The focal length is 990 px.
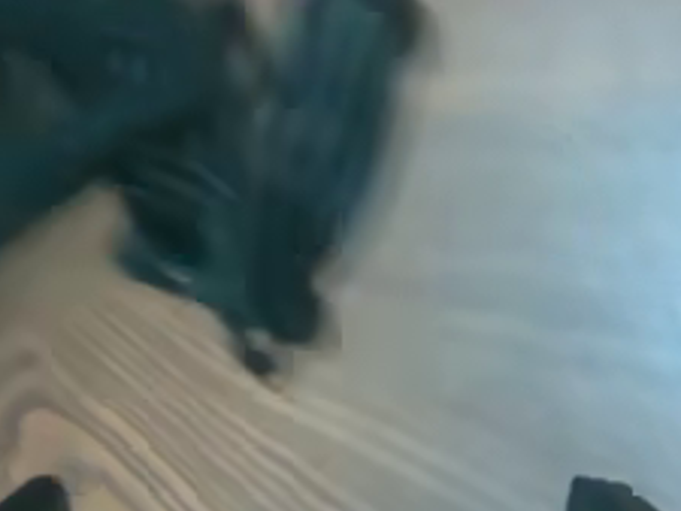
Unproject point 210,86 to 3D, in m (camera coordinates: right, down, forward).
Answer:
(-0.025, -0.033, 0.189)

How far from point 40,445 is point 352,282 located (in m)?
0.332

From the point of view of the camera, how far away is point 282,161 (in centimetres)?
14.7

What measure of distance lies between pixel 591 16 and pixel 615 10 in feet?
0.037

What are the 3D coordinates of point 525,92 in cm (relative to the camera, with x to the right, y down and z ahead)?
(7.3, -6.5, 38.3)

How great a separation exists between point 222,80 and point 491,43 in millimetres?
240

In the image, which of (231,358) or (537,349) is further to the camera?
(231,358)

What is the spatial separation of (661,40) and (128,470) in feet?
1.232

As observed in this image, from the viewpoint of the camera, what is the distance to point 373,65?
14.1 centimetres

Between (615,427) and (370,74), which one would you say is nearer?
(370,74)

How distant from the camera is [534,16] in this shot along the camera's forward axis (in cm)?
39.0

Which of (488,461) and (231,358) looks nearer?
(488,461)

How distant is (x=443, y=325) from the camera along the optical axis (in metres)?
0.385

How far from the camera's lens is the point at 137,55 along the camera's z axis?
7.31 inches

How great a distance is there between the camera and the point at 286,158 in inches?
5.76

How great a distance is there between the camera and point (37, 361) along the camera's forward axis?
71.8 centimetres

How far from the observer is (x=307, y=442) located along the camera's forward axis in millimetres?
435

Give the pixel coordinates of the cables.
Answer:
[295,19]
